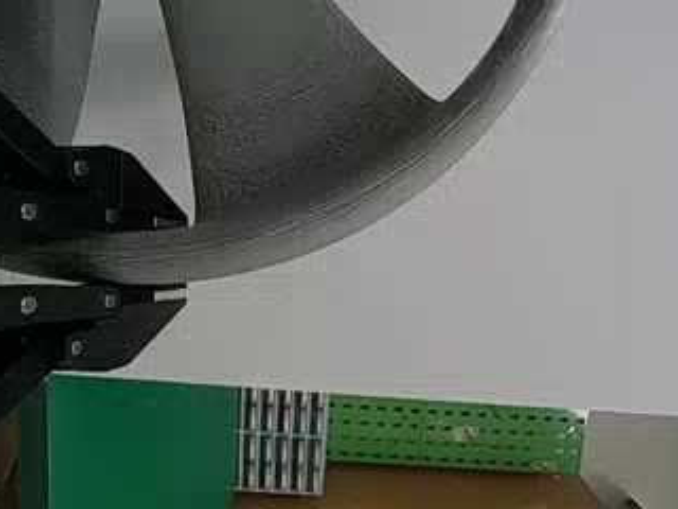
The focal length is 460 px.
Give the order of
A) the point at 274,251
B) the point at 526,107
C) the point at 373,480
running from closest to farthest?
the point at 274,251, the point at 526,107, the point at 373,480

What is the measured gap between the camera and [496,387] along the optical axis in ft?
1.30

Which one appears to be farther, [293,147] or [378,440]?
[378,440]

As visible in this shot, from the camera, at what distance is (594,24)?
0.36m

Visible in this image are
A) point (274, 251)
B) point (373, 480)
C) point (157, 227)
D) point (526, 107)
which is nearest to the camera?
point (274, 251)

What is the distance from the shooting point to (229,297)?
0.40 meters

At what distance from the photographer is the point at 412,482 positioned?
4.060ft

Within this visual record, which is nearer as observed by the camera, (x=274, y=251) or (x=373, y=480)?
(x=274, y=251)

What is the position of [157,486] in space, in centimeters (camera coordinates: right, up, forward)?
(-26.4, -34.0, 68.1)

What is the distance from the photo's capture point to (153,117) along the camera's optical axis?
387mm

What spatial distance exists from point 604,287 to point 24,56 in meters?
0.41

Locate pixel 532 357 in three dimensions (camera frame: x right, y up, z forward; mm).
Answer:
(171, -91, 391)

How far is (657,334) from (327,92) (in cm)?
38.8

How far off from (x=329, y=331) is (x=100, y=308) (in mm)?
294

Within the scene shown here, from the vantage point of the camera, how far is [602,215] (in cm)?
37.4

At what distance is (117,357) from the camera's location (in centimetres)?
12.6

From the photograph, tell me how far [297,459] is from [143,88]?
101.0 cm

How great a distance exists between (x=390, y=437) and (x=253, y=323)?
103.9cm

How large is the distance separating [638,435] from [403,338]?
4.599ft

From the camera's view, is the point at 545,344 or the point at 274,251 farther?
the point at 545,344

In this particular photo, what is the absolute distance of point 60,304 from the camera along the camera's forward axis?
10.4cm

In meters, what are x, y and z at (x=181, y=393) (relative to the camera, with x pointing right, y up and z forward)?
(-0.254, -0.225, 0.754)

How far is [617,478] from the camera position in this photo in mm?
1378
